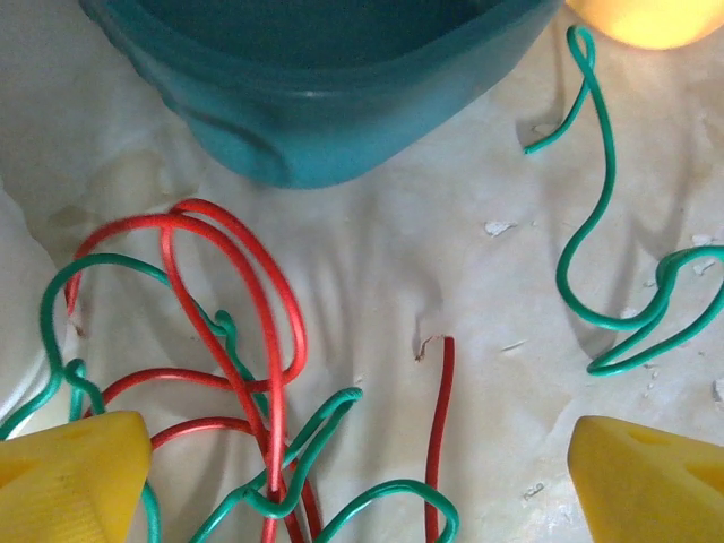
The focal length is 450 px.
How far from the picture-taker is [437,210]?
15.8cm

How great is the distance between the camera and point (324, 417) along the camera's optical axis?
13.0 cm

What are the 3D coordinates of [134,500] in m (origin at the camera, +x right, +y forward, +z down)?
(-0.045, 0.090, 0.046)

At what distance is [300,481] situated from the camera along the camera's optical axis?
112 mm

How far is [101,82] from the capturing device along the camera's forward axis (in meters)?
0.157

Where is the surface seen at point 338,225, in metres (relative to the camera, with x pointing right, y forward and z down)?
(-0.005, 0.151, -0.017)

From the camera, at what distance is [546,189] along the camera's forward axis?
6.56 inches

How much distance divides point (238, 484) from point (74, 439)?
0.183 feet

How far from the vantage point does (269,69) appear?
0.289 feet

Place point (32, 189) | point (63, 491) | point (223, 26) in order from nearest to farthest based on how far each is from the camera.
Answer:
point (63, 491) → point (32, 189) → point (223, 26)

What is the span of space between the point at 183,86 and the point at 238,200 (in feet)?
0.171

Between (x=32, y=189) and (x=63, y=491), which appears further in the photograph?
(x=32, y=189)

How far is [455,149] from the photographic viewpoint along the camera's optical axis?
0.167 m

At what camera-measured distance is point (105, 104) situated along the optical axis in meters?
0.155

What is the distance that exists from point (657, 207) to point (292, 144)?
145 mm

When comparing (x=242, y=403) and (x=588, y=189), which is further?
(x=588, y=189)

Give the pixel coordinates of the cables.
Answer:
(242,373)

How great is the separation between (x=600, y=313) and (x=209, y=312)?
0.130 metres
